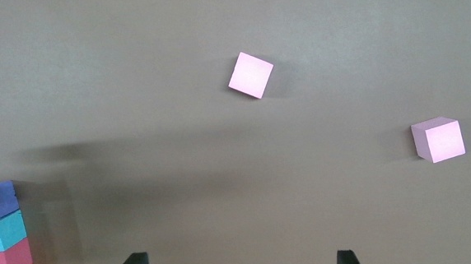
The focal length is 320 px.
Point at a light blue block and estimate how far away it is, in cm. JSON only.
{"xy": [11, 224], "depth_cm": 61.9}
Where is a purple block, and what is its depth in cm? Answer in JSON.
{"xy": [438, 138], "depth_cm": 55.1}
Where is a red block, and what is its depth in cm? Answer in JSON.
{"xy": [15, 259], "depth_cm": 61.9}
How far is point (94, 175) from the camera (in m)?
0.628
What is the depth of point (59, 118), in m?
0.609
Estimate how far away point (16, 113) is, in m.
0.608
